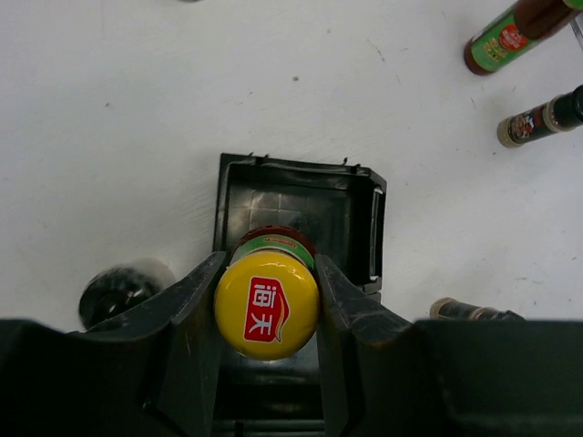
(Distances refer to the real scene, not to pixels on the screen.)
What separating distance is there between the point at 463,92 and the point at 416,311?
11.04 inches

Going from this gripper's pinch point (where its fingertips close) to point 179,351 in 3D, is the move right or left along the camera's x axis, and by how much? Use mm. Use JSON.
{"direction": "left", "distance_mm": 17}

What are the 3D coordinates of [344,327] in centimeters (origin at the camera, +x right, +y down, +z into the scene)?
(1.2, 2.1, 7.2)

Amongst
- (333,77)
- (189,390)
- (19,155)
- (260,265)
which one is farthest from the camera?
(333,77)

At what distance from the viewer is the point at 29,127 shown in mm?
364

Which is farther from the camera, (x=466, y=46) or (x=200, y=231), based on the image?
(x=466, y=46)

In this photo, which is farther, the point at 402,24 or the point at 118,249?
the point at 402,24

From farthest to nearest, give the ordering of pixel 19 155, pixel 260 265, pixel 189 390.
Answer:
1. pixel 19 155
2. pixel 260 265
3. pixel 189 390

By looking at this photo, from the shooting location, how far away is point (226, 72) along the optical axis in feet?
1.314

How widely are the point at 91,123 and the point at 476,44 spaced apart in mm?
451

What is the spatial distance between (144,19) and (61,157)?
6.90 inches

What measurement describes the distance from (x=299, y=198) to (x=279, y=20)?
210mm

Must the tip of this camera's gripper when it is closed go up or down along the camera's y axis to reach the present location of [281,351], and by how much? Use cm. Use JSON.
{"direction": "down", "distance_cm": 2.3}

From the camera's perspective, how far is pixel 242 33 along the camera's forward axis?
1.331ft

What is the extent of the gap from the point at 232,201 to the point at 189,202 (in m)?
0.047

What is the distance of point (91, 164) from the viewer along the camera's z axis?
37.2cm

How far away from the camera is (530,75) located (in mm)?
466

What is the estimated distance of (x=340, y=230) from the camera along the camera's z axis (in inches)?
16.17

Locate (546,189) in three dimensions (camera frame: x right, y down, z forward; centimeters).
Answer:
(34.0, -4.2, 46.0)

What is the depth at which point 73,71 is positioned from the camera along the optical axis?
1.225 ft

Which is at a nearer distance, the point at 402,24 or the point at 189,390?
the point at 189,390

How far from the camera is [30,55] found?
0.367 m

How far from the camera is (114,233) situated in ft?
1.220

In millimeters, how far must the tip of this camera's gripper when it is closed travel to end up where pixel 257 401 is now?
253

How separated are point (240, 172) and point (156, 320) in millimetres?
267

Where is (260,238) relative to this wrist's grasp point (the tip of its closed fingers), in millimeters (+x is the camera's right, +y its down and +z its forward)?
(-4, -10, -10)

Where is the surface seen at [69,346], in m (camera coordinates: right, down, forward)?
(-0.026, 0.015, 0.042)
